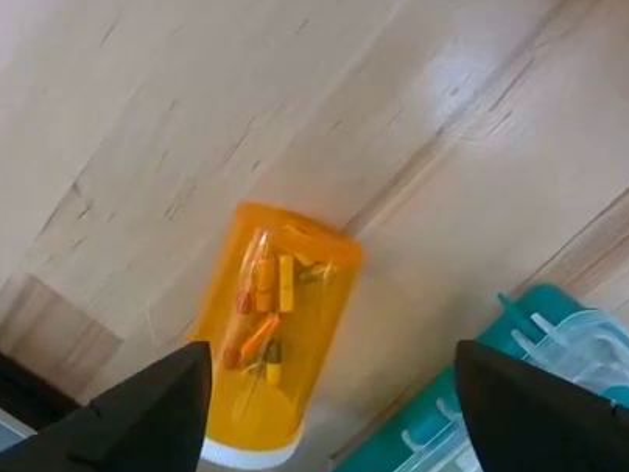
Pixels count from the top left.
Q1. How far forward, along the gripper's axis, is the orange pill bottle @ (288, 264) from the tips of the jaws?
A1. It's 5 cm.

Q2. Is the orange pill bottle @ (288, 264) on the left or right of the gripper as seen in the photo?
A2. Pretty sure it's left.

